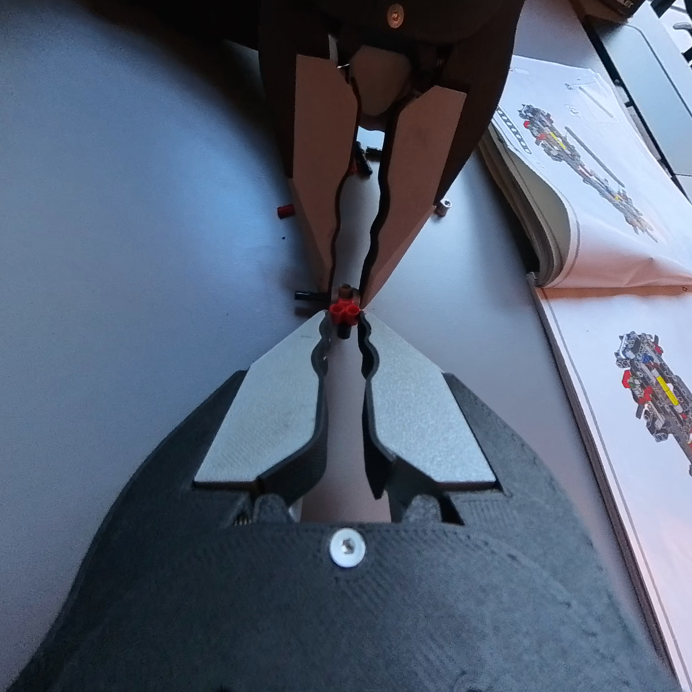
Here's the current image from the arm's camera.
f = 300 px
**Question:** dist the point at (47,447) to the point at (264,326)? In inches, please. Digits only.
**Answer:** 4.1

**Question:** Need the closer of the point at (355,198) and the point at (264,326) to the camera.
**Answer:** point at (264,326)

**Question:** What's the camera depth reading for the point at (47,447)? In inches, please. Digits only.
**Answer:** 4.9

